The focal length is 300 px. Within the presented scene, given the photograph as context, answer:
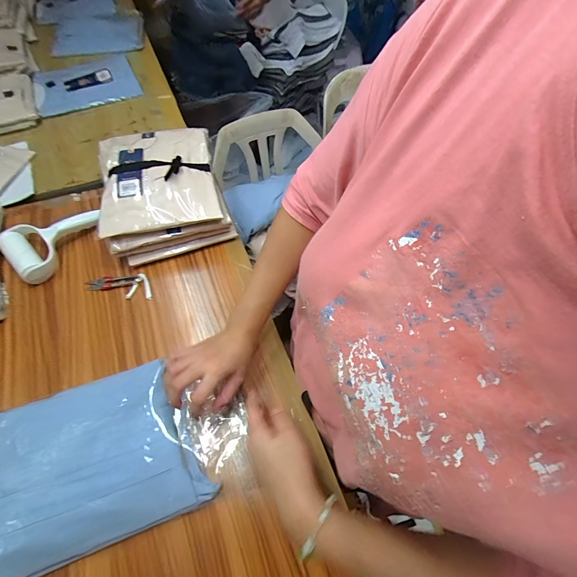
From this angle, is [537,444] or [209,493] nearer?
[537,444]

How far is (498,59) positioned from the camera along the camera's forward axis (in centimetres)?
15.5

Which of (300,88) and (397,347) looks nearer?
(397,347)

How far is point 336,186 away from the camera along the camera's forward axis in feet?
1.028

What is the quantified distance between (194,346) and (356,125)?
32.2 centimetres

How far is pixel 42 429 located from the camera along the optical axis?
404 millimetres

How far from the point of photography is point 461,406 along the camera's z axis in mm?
163

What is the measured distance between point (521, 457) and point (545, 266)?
0.092 m

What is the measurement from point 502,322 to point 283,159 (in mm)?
1816

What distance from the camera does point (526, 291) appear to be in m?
0.146

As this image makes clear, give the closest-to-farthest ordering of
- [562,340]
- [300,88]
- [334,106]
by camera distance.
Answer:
[562,340]
[334,106]
[300,88]

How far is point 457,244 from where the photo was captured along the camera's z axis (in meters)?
0.171

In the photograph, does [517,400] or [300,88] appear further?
[300,88]

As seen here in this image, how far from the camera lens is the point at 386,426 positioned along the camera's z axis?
0.646ft

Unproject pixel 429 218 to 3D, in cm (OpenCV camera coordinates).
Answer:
(8.5, -4.2, 18.2)

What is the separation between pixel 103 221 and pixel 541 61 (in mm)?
562

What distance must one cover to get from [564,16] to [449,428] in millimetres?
208

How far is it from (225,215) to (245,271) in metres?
0.111

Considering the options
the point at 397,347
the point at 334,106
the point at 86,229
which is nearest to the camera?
the point at 397,347

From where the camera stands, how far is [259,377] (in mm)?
479

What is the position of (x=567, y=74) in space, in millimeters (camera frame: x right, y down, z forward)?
(118, -90, 127)

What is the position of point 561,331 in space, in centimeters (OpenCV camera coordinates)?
(12.2, 1.9, 13.3)

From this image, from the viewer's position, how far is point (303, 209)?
384 millimetres
